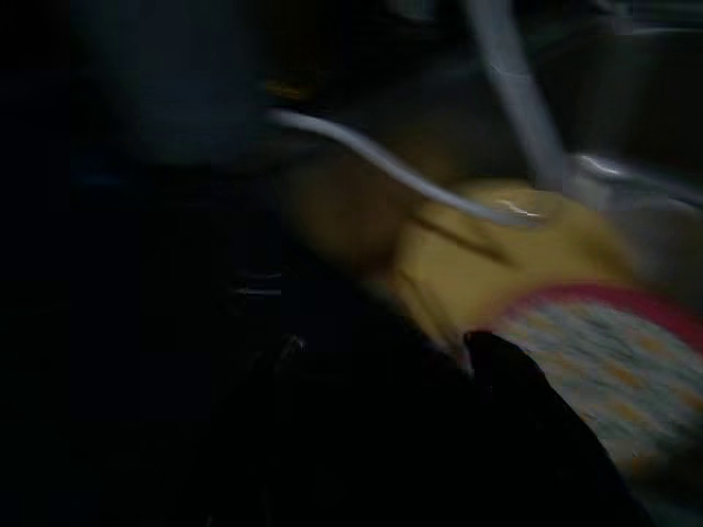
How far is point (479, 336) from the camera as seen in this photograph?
123 millimetres
